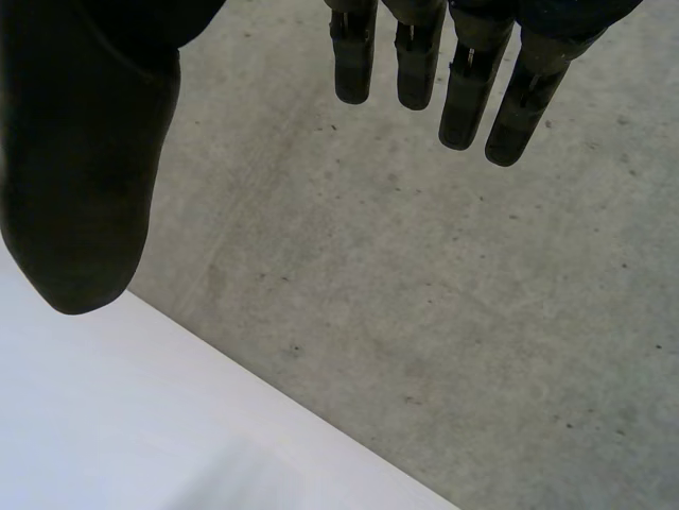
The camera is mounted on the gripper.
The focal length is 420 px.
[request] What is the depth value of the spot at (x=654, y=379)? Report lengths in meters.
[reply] It's roughly 0.629 m from the lens.
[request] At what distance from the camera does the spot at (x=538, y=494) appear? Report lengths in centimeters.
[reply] It's about 65.7 cm away.
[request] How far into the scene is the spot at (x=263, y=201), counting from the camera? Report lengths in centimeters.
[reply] Somewhere near 70.6 cm.
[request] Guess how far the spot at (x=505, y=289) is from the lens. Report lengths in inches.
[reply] Looks like 25.9 in.
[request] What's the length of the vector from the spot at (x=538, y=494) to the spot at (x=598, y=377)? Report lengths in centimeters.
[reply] It comes to 20.9 cm.
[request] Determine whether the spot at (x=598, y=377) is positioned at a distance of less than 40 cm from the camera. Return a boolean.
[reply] false
